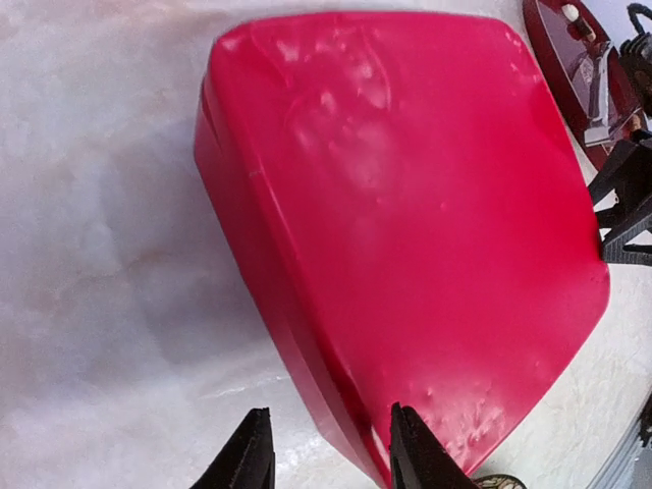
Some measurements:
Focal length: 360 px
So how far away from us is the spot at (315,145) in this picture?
Somewhere near 4.0 inches.
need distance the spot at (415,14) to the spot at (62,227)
approx 6.9 inches
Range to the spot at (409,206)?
It's 4.4 inches away.
